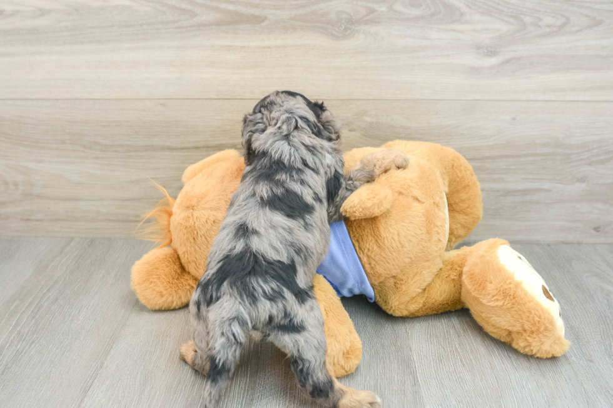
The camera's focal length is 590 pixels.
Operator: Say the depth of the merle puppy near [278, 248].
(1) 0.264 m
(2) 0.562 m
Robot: 2
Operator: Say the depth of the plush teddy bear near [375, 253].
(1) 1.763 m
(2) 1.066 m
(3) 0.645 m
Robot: 3
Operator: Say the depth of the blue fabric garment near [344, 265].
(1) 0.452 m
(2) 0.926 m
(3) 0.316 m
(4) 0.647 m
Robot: 4
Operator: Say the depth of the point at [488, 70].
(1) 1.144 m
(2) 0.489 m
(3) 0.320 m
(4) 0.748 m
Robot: 4
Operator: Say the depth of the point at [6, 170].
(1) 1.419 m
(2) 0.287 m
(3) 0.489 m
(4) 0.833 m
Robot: 4
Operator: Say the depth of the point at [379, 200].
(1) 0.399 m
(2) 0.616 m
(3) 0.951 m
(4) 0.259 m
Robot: 2
